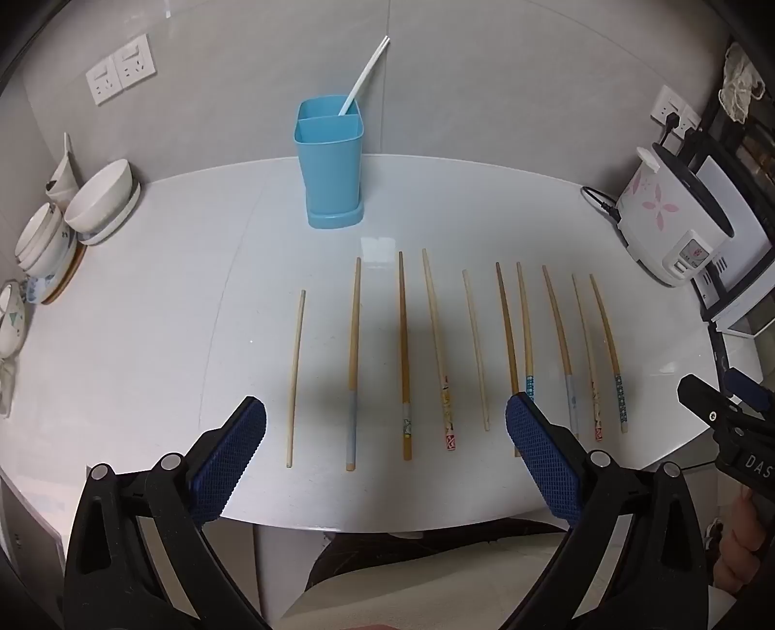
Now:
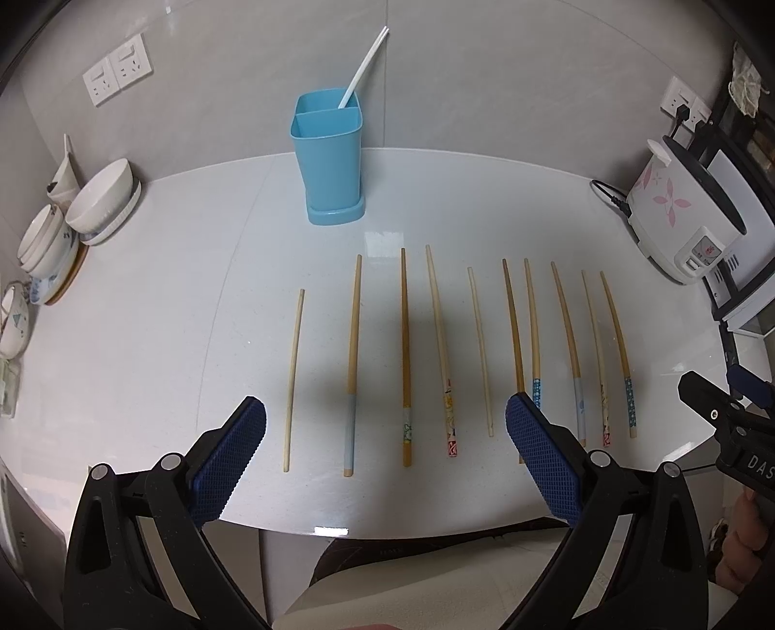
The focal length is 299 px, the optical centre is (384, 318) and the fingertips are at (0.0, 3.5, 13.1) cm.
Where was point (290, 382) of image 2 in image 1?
[292, 379]
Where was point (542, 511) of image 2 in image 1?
[540, 505]
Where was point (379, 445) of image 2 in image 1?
[379, 440]
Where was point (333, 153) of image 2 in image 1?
[334, 159]
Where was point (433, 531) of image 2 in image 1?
[434, 524]
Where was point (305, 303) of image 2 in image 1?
[306, 303]
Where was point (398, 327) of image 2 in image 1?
[397, 327]
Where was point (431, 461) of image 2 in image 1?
[431, 454]
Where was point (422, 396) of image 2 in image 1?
[420, 393]
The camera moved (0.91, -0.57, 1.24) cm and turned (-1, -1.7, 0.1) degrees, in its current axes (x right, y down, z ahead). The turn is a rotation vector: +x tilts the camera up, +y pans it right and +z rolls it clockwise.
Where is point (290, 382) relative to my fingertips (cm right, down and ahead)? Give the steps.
In image 1: (292, 379)
Lens distortion: too large to triangulate
Depth ~ 28.0 cm
Right of the camera ~ -9.3 cm
Down from the camera ~ 6.3 cm
Offset = (right, down, depth) - fingertips = (-9.3, 6.3, 28.0) - (0.0, 3.5, 13.1) = (-9.3, 2.8, 14.9) cm
Between the fingers? no
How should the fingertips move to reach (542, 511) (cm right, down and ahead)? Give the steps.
In image 1: (540, 505)
Lens distortion: too large to triangulate
Depth ~ 22.1 cm
Right of the camera ~ 15.8 cm
Down from the camera ~ 19.3 cm
Offset = (right, down, depth) - fingertips = (15.8, 19.3, 22.1) - (0.0, 3.5, 13.1) = (15.8, 15.8, 9.0) cm
Between the fingers? no
